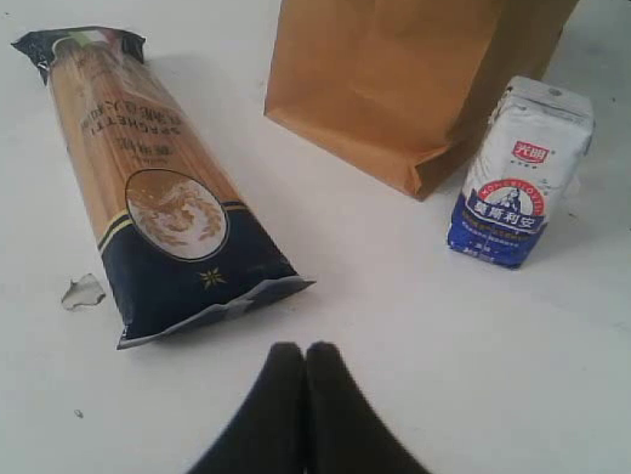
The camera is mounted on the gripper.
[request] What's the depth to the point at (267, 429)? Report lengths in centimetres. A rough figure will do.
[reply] 8
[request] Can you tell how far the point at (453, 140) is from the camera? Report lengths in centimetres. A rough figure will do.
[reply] 40
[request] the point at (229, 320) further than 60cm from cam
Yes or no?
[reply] no
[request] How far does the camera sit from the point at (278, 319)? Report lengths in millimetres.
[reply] 312
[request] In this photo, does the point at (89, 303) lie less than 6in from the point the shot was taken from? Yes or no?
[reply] no
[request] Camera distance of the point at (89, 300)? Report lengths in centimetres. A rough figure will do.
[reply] 30
